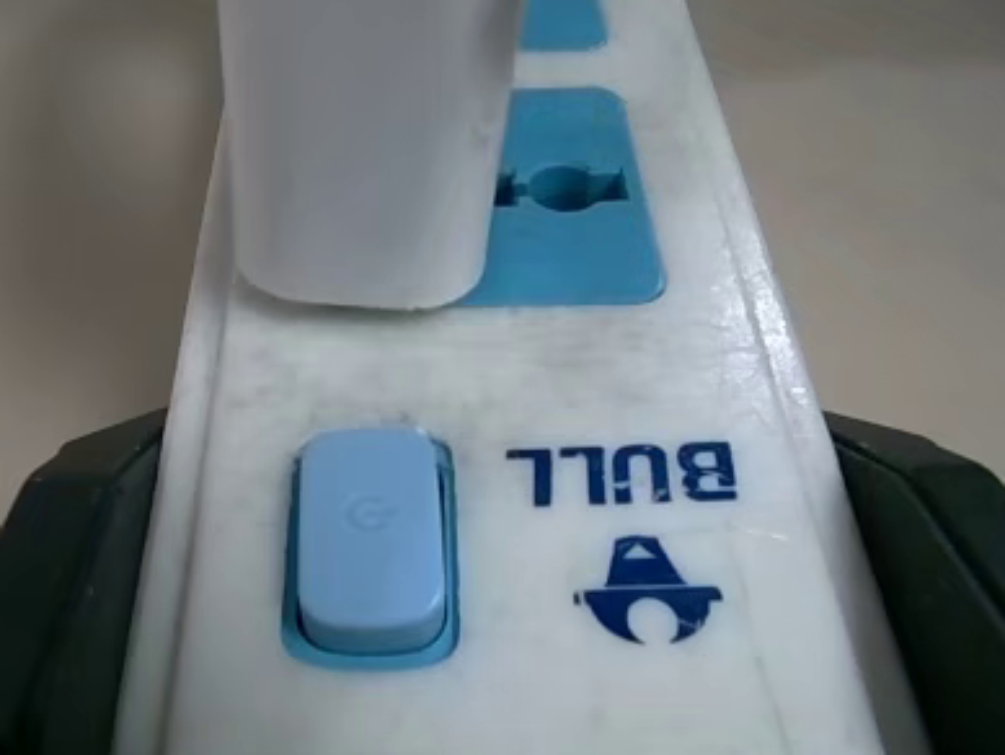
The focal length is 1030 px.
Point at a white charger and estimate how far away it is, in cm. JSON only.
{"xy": [373, 32], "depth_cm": 7.1}
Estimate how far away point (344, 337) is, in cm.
9.4
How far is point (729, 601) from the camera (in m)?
0.076
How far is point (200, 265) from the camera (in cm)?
10.4
